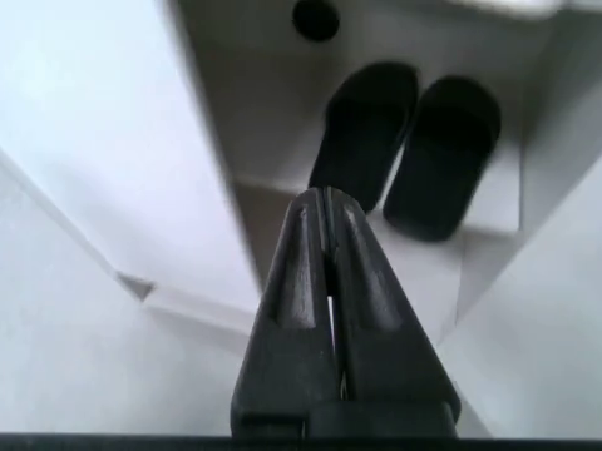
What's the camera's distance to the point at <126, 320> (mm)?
about 841 mm
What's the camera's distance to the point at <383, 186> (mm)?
about 467 mm
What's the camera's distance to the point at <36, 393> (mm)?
about 780 mm
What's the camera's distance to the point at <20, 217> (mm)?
about 987 mm
